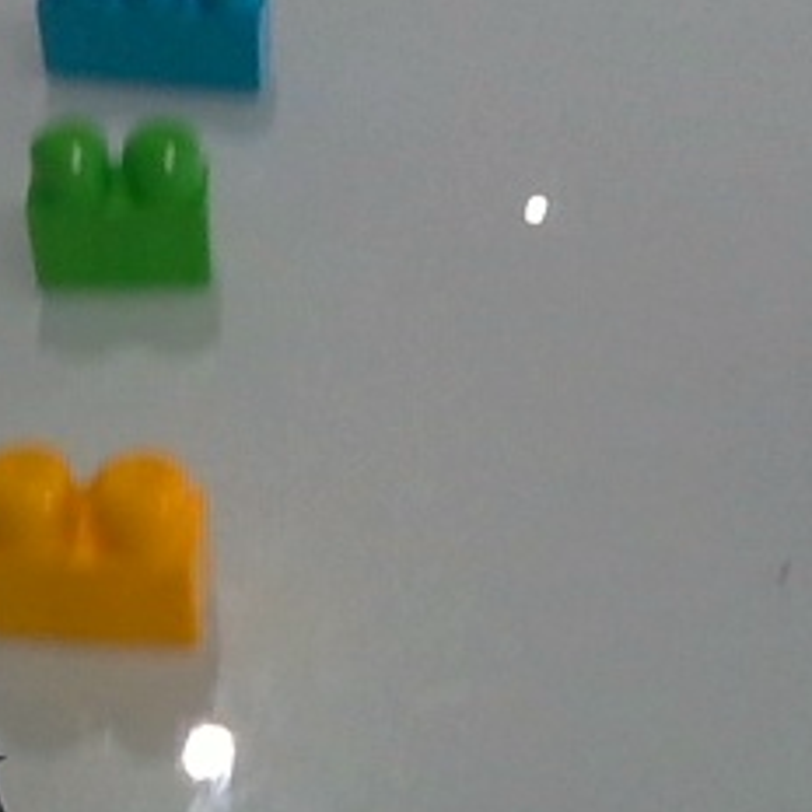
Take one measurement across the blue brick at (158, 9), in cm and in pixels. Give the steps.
Physical span: about 9.5 cm
Edges: (40, 0), (266, 19)
Span in the image = sqrt((266 - 40)^2 + (19 - 0)^2) = 227 px
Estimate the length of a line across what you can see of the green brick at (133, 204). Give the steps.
Physical span: about 6.3 cm
Edges: (26, 204), (208, 204)
Span in the image = 208 - 26 = 182 px
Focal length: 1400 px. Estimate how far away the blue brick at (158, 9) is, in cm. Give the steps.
Depth = focal length * physical span / span in the image = 1400 * 9.5 / 227 = 58.6 cm
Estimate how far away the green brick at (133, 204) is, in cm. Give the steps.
Depth = focal length * physical span / span in the image = 1400 * 6.3 / 182 = 48.5 cm
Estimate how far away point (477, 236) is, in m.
0.555
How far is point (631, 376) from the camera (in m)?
0.503
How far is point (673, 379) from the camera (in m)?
0.503
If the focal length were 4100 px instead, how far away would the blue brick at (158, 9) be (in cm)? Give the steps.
Depth = focal length * physical span / span in the image = 4100 * 9.5 / 227 = 171.6 cm
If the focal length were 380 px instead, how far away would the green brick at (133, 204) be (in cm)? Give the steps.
Depth = focal length * physical span / span in the image = 380 * 6.3 / 182 = 13.2 cm
